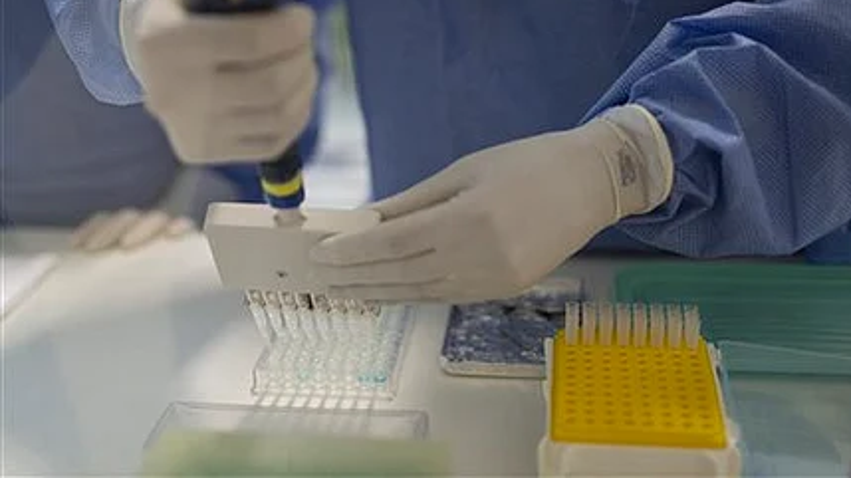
Q1. Tell me the distance from the viewpoint to the white latex glove at (502, 217).
A. 19.8 centimeters
B. 90.7 centimeters
C. 194.1 centimeters
D. 42.3 centimeters
A1. B

Q2. At what distance from the camera does the orange plastic object at (635, 395) appear?
A. 183.9 centimeters
B. 90.1 centimeters
A2. B

